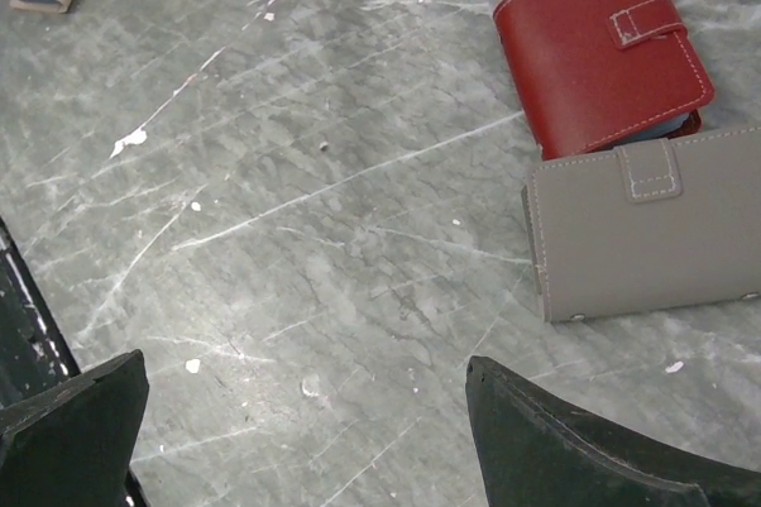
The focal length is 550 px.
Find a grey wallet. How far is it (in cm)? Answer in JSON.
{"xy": [661, 218], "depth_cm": 24.3}
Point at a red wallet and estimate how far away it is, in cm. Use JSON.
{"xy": [613, 82], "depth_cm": 26.4}
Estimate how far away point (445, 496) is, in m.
0.283
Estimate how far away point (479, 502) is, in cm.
27.7
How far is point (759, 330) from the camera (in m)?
0.252
